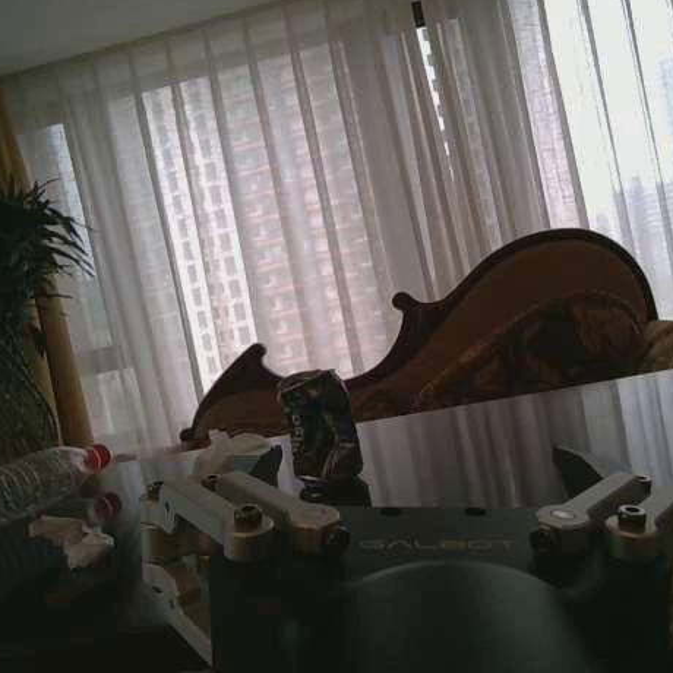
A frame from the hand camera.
Along the camera's viewing axis, the can is 49.2 cm out.
A ruler laid along the can would read about 9.4 cm.
